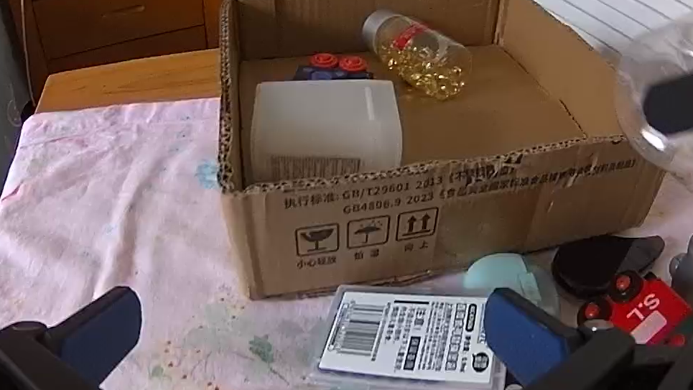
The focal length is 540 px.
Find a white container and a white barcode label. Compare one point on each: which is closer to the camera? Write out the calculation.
White container: at (309, 128), depth: about 28.7 cm
White barcode label: at (384, 333), depth: about 23.3 cm
Comparison: 23.3 < 28.7
Closer to the camera: white barcode label
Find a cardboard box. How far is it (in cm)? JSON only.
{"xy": [528, 161], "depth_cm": 23.5}
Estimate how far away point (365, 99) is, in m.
0.305
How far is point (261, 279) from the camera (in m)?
0.254
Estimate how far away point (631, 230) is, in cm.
29.8
